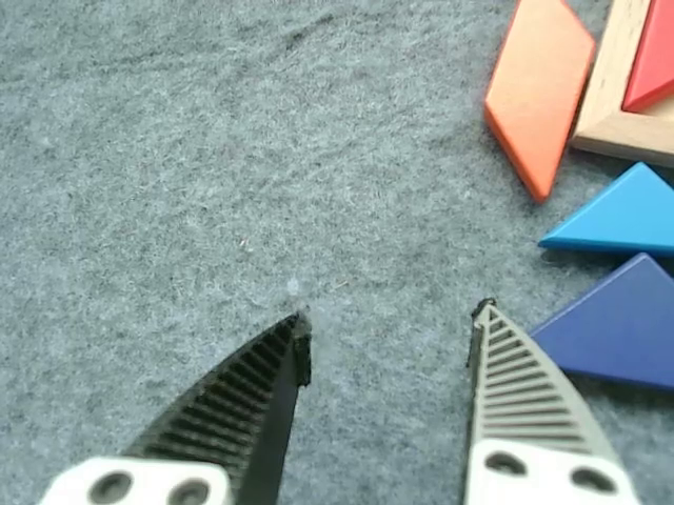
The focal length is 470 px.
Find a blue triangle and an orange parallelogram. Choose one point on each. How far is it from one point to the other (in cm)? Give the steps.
Blue triangle: at (614, 336), depth ≈ 12.2 cm
Orange parallelogram: at (539, 76), depth ≈ 14.0 cm
Difference across the image ≈ 7.4 cm
Depth difference = 14.0 − 12.2 = 1.8 cm
Total distance = √(difference across the image² + depth difference²) = √(7.4² + 1.8²) = 7.6 cm
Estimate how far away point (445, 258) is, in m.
0.15
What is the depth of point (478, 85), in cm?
15.4
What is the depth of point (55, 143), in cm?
19.9
